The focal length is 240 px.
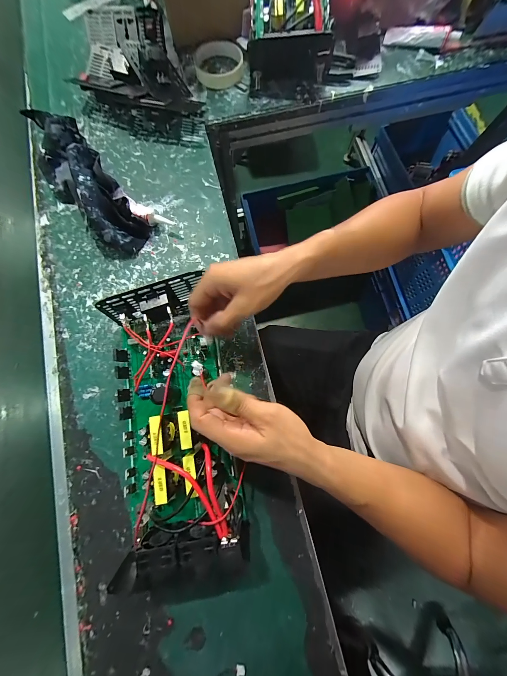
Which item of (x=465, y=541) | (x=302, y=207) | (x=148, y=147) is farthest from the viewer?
(x=302, y=207)

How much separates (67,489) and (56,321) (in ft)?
0.713

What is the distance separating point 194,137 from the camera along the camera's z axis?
40.6cm

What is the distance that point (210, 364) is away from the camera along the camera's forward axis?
0.325m

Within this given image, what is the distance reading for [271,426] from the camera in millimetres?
219

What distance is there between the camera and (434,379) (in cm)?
28.4

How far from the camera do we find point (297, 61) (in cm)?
39.7

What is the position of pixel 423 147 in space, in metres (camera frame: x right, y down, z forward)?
(0.824, -0.926, 1.170)

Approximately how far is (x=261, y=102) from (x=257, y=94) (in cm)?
1.4

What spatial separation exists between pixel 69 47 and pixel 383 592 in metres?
1.779

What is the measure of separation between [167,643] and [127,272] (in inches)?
17.56

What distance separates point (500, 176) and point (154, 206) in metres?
0.412

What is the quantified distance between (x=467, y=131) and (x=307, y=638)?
5.566ft

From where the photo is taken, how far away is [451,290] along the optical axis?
24.8 centimetres

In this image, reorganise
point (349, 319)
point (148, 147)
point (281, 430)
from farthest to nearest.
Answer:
1. point (349, 319)
2. point (148, 147)
3. point (281, 430)

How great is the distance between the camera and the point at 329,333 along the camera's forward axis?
0.550 m

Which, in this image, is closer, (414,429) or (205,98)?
(414,429)

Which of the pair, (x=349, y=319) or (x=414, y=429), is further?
(x=349, y=319)

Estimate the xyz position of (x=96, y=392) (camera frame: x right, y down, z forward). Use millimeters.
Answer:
(-206, 71, 318)

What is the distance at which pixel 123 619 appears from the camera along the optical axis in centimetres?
26.8

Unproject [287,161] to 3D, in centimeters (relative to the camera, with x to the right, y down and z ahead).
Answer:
(17.1, -88.9, 121.9)

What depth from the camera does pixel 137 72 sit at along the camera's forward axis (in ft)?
1.285
